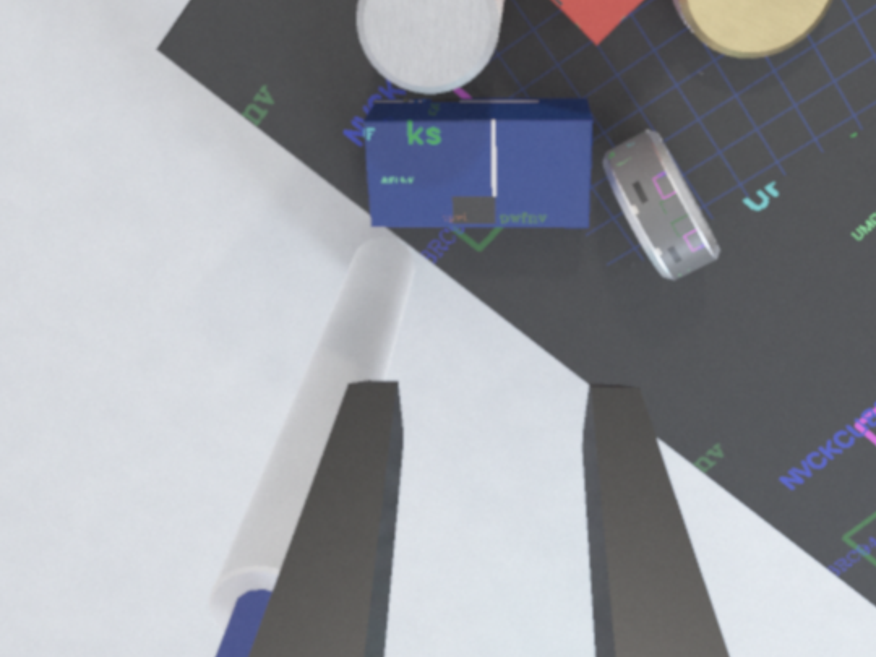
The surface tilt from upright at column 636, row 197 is 54 degrees.
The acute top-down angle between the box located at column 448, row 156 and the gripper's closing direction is 1 degree.
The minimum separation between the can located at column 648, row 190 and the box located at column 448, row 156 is 0.8 centimetres.
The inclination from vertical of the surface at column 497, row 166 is 90 degrees.
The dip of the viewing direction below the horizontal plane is 61 degrees.
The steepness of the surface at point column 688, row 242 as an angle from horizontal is 14 degrees.
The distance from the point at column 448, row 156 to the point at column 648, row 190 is 11.4 centimetres.
